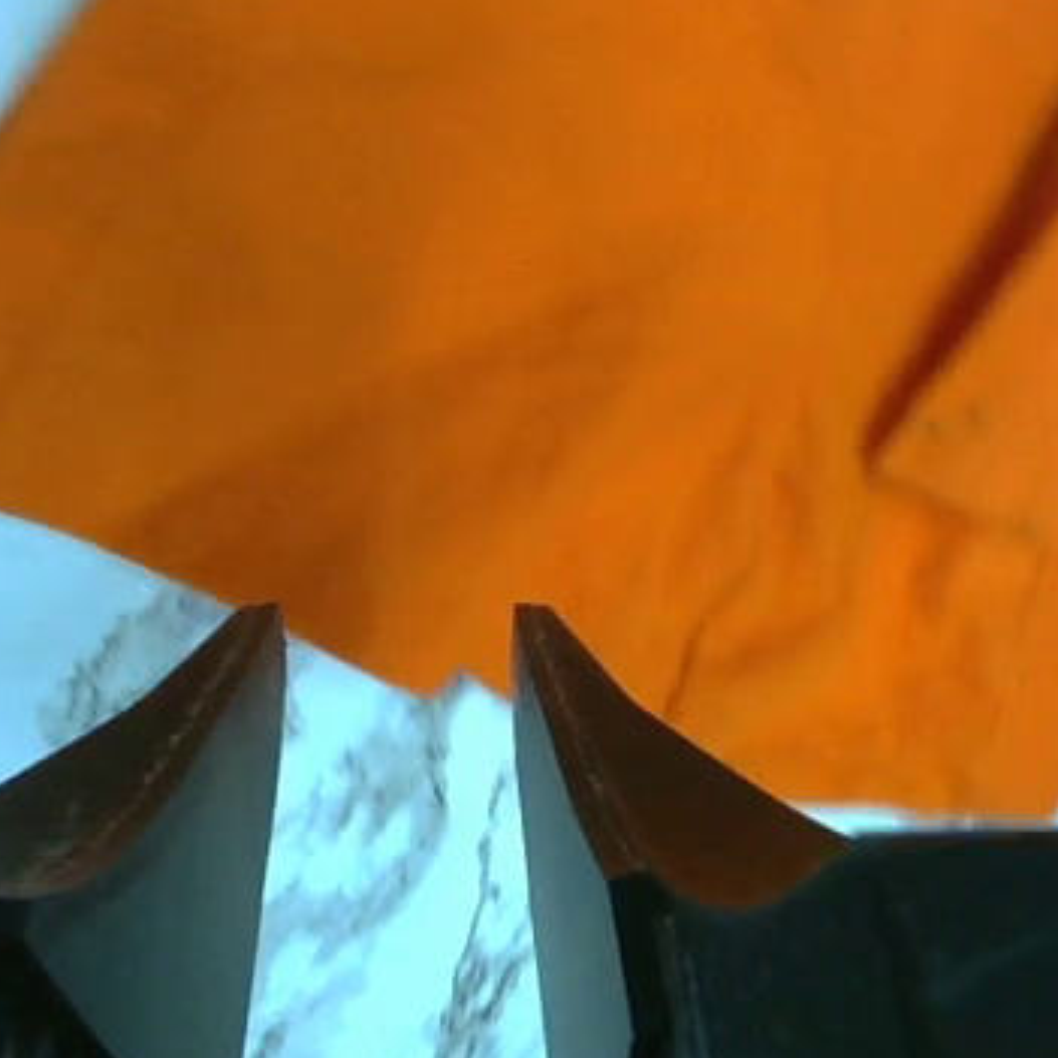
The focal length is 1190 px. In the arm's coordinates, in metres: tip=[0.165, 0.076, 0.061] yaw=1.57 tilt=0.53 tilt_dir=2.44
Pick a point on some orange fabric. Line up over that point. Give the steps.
Orange fabric: at (779, 212)
Where the gripper would land: (300, 478)
Offset right in the picture ≈ 0.085 m
Offset up in the picture ≈ 0.034 m
Picture right, in the arm's axes = (cos(yaw), sin(yaw)) = (cos(1.57), sin(1.57)) = (0.001, 1.000)
Picture up, in the arm's axes = (-sin(yaw), cos(yaw)) = (-1.000, 0.001)
Move = offset right * picture right + offset up * picture up = 0.085 * (0.001, 1.000) + 0.034 * (-1.000, 0.001) = (-0.034, 0.085) m
Target = tip + move = (0.165, 0.076) + (-0.034, 0.085) = (0.131, 0.161) m
Distance to move = sqrt((-0.034)^2 + 0.085^2) = 0.092 m
Lined up before moving (within 0.02 m)? 0.092 >= 0.02, so no
